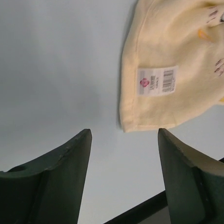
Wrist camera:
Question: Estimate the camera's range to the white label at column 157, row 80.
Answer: 7.7 in

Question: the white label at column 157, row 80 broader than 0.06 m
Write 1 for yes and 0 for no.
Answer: 0

